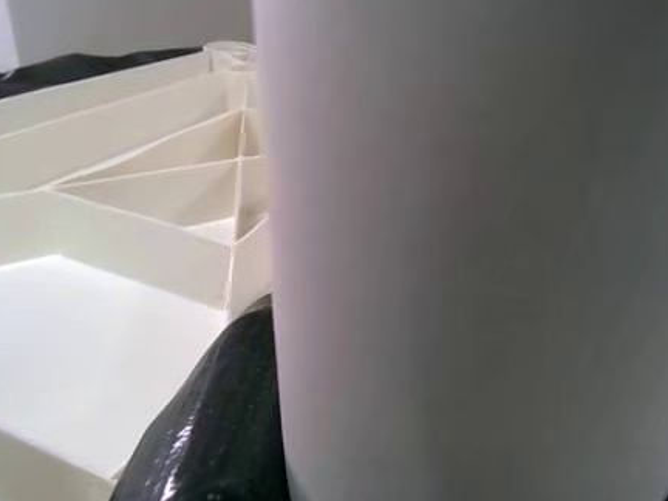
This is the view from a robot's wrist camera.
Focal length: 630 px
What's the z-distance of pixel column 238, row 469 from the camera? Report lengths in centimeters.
5.7

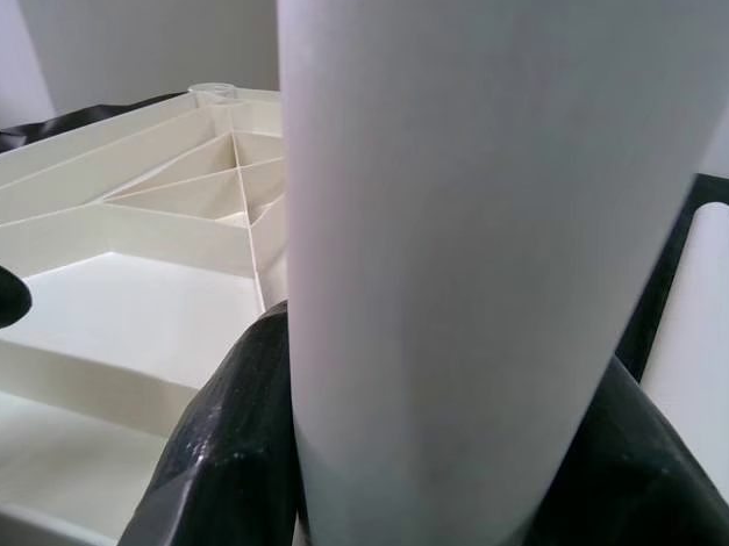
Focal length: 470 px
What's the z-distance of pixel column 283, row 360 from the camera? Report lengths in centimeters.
6.5

